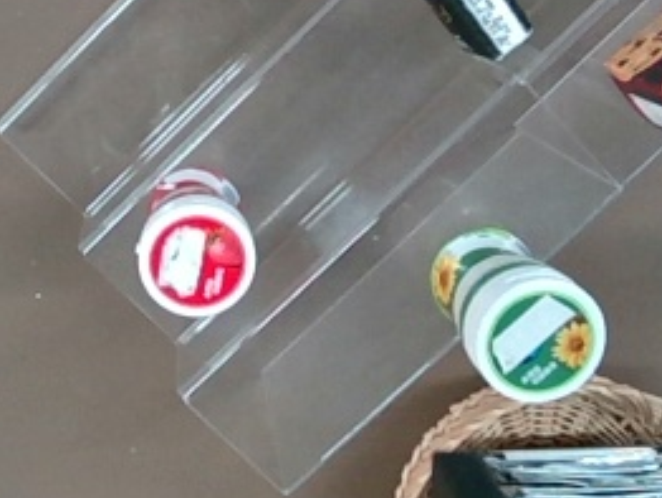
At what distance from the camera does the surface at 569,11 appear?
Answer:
59.1 cm.
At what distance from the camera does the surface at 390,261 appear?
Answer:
54.8 cm.
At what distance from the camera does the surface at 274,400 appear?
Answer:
61.3 cm.
